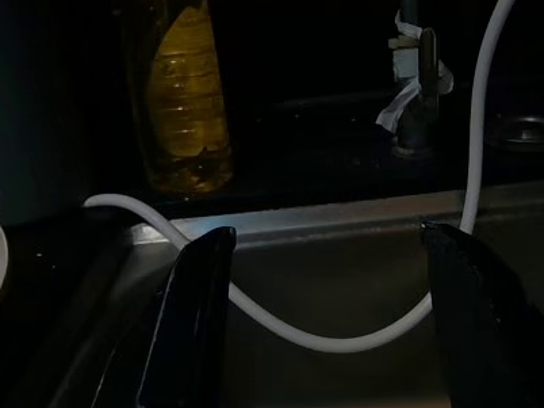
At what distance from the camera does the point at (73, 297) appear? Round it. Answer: 0.37 m
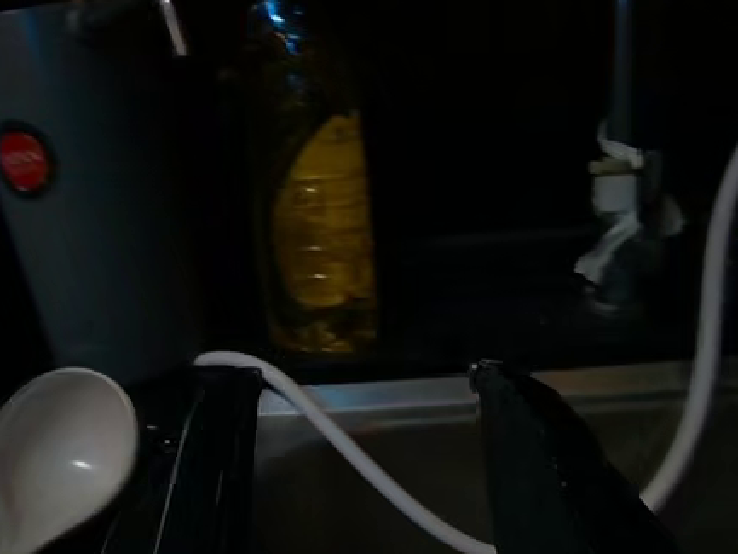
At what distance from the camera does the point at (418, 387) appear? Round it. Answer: 0.44 m
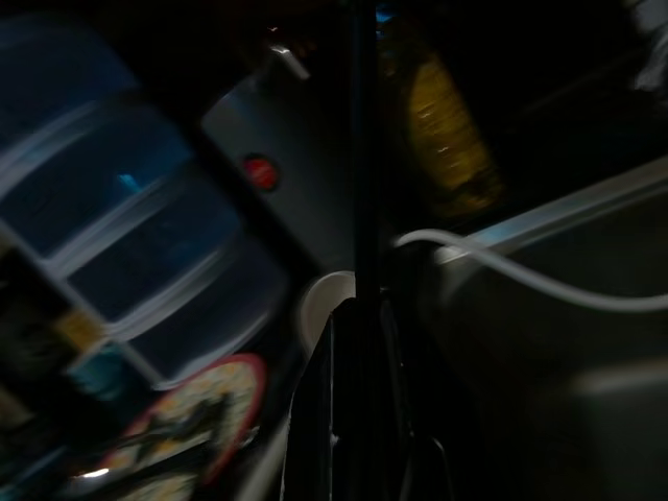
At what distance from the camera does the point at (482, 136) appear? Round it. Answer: 0.43 m
